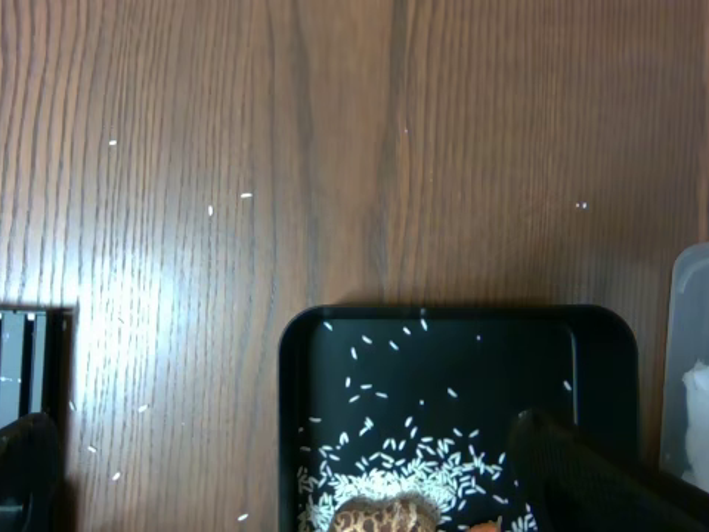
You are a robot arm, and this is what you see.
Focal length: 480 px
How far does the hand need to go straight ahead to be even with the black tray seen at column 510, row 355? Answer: 16.3 cm
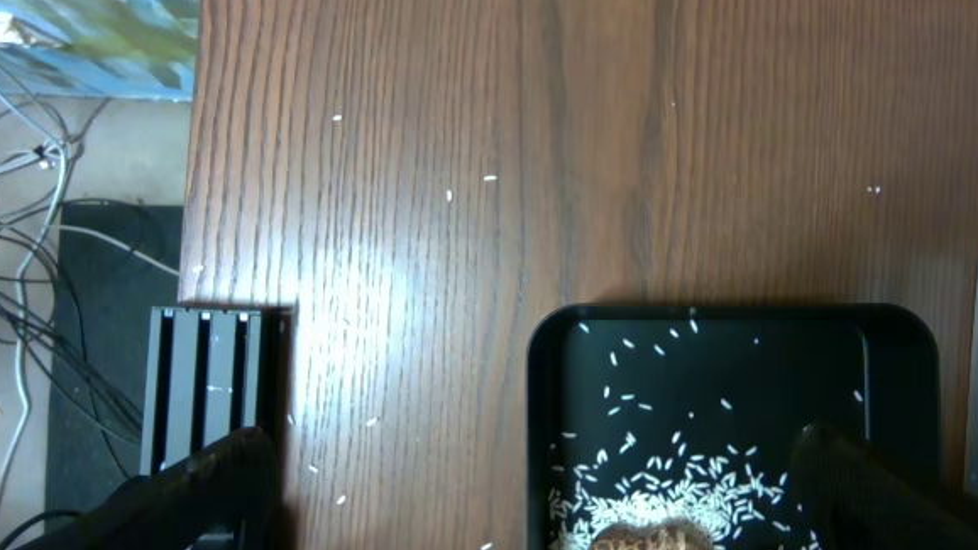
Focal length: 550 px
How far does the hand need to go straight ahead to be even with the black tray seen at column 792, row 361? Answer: 16.3 cm
